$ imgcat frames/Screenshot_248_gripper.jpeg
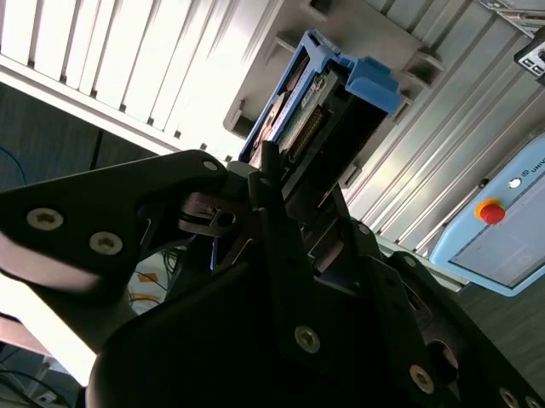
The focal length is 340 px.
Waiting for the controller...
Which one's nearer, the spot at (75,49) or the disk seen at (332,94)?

disk seen at (332,94)

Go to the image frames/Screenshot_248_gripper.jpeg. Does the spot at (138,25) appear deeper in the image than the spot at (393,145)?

No

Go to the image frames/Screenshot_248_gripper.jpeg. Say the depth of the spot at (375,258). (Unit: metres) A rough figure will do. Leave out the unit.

0.10

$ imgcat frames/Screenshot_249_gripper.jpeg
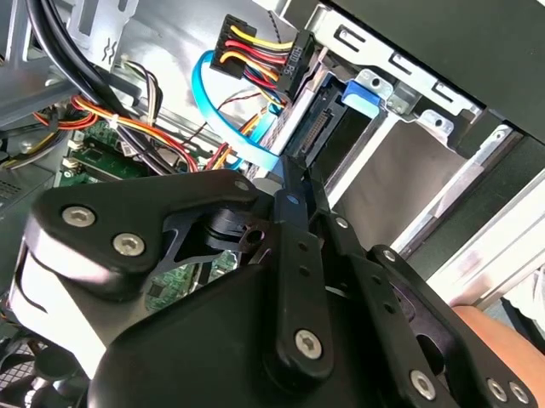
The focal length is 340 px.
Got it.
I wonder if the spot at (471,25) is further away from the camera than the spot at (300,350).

Yes

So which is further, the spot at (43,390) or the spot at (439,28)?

spot at (43,390)

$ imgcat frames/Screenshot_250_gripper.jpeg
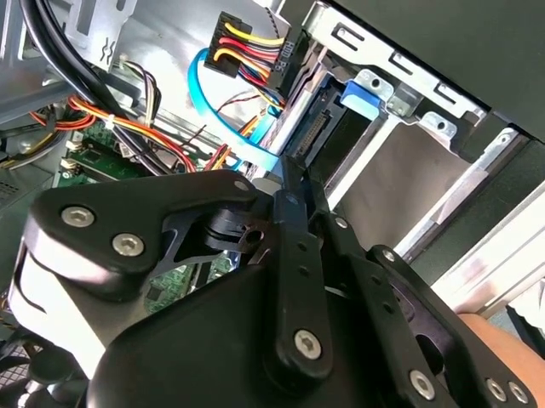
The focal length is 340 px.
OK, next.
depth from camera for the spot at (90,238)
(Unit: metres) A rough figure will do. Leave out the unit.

0.07

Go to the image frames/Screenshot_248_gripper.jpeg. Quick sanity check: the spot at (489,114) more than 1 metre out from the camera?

No

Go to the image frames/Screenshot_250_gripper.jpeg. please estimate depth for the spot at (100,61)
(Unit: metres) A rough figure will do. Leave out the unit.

0.23

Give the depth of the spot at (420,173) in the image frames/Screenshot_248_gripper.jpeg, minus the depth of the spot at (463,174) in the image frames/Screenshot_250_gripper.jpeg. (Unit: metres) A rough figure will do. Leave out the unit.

0.35

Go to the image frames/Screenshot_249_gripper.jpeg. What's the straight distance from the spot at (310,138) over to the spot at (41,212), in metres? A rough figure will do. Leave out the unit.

0.12

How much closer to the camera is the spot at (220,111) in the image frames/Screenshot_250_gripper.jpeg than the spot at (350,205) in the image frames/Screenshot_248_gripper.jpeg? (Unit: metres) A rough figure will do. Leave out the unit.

0.23

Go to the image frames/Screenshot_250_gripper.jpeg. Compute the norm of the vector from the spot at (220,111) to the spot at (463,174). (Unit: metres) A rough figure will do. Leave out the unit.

0.22

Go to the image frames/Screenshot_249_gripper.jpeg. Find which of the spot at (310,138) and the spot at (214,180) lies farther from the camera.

spot at (310,138)

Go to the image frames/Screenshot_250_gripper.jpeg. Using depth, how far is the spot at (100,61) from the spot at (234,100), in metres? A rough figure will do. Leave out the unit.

0.11

